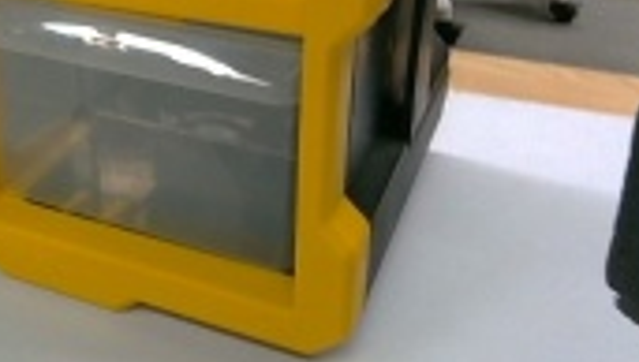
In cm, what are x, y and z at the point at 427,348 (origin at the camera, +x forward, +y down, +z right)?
(26.7, 5.1, 3.1)

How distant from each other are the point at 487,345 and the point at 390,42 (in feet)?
0.323

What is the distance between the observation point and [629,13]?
2.219 meters

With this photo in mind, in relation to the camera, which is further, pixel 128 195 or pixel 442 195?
pixel 442 195

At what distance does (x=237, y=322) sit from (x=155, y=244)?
0.037 meters

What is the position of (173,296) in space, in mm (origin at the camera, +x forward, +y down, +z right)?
(256, 36, -46)

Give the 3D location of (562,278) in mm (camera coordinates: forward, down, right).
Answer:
(301, 32, 80)

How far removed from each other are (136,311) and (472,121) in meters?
0.195

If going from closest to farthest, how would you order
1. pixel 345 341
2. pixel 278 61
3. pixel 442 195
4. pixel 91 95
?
pixel 278 61 → pixel 91 95 → pixel 345 341 → pixel 442 195

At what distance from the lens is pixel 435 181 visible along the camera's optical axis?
0.351 meters

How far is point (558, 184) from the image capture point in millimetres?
352

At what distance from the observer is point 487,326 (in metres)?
0.278

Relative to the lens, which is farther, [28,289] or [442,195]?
[442,195]

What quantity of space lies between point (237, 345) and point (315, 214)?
0.061 meters

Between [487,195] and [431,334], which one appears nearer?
[431,334]

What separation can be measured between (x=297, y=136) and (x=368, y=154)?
0.040 meters

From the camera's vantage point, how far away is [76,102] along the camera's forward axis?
0.822 ft

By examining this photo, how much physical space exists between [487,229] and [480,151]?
5.8cm

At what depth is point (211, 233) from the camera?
25.8 centimetres

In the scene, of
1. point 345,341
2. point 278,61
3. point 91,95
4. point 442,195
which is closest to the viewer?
point 278,61

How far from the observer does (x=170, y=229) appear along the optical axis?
26.3cm

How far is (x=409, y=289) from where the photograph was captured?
0.953ft

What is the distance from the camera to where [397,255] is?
306 millimetres
